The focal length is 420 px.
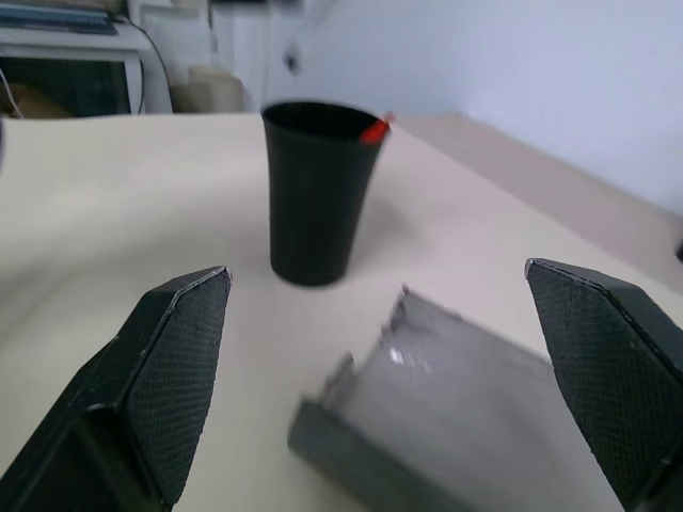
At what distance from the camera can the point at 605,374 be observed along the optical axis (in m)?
0.071

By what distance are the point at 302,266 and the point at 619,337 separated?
9.39 inches

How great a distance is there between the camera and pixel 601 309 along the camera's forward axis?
0.073 metres

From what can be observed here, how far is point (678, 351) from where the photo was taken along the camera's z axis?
0.199ft

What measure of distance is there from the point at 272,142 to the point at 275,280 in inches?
4.25

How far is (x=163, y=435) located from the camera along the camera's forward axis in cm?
6.5

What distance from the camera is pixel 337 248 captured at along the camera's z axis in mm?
300

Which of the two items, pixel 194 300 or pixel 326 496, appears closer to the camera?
pixel 194 300

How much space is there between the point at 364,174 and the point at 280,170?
0.055 m

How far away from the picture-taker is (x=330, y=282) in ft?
1.032

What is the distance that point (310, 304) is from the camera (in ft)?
0.973

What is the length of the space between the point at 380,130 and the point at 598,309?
222 millimetres

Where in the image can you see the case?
(448,428)

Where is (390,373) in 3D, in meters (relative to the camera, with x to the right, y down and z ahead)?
(0.032, 0.069, 0.246)

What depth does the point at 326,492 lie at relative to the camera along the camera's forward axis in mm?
186

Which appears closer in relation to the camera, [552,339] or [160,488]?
[160,488]

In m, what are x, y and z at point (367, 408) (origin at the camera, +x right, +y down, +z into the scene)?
(0.017, 0.080, 0.222)
